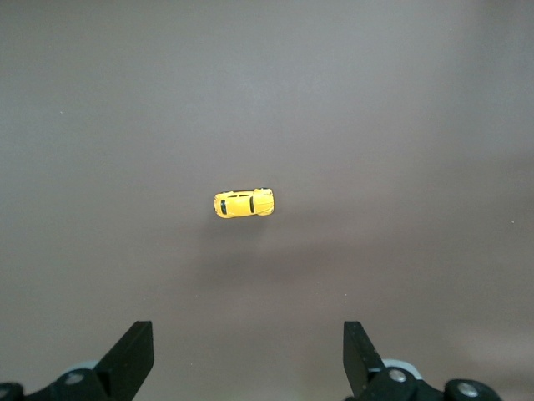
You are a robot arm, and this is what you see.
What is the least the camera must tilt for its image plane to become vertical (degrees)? 79 deg.
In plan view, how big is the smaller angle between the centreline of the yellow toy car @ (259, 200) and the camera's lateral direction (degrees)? 4 deg.
